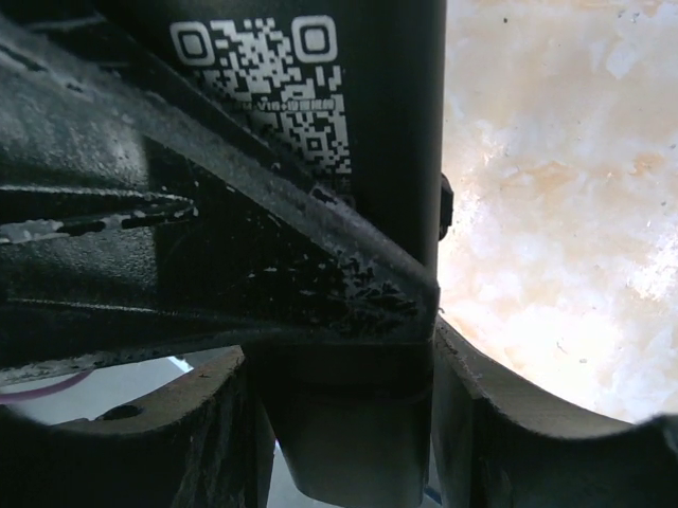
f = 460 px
In the actual world, the surface at x=563, y=239 is how far from the surface at x=545, y=107? Report lengths in millimetres. Answer in a sentence. -> The surface at x=563, y=239 and the surface at x=545, y=107 are 77 mm apart.
Depth estimate for the surface at x=545, y=107, please. Report lengths in millimetres. Answer in a sentence. -> The z-distance from the camera to the surface at x=545, y=107 is 247 mm.
Give the depth of the surface at x=563, y=239 relative to the camera. Report lengths in millimetres. Answer in a sentence. -> The image puts the surface at x=563, y=239 at a depth of 262 mm.
From this vantage point, how far off is the surface at x=621, y=285? Report lengths in millimetres. Answer in a sentence. -> The z-distance from the camera to the surface at x=621, y=285 is 255 mm.
What distance separates the surface at x=610, y=76 from the camera? Report lengths in millimetres. Answer in a sentence. -> Seen from the camera, the surface at x=610, y=76 lies at a depth of 229 mm.
The surface at x=468, y=473 is how far from the camera? Report lengths in millimetres. Answer in a sentence. -> The surface at x=468, y=473 sits 83 mm from the camera.
